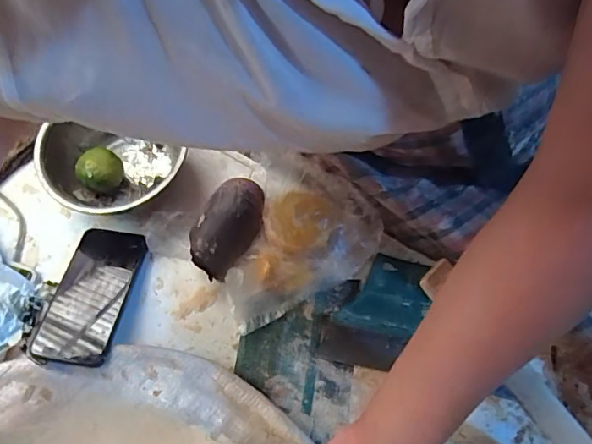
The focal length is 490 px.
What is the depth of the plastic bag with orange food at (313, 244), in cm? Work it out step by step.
Edge pixels: (255, 155), (254, 330)
Actual span: about 18.7 cm
Span in pixels = sqrt((255 - 254)^2 + (330 - 155)^2) = 175 px
Distance from the camera = focal length * actual span / span in pixels = 490 * 18.7 / 175 = 52.4 cm
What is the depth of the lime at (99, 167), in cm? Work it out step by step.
Edge pixels: (74, 169), (124, 169)
Actual span: about 5.8 cm
Span in pixels = 124 - 74 = 50 px
Distance from the camera = focal length * actual span / span in pixels = 490 * 5.8 / 50 = 56.8 cm
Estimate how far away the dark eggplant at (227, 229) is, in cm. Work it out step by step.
Edge pixels: (255, 181), (199, 268)
Actual span: about 11.4 cm
Span in pixels = sqrt((255 - 199)^2 + (268 - 181)^2) = 103 px
Distance from the camera = focal length * actual span / span in pixels = 490 * 11.4 / 103 = 54.2 cm
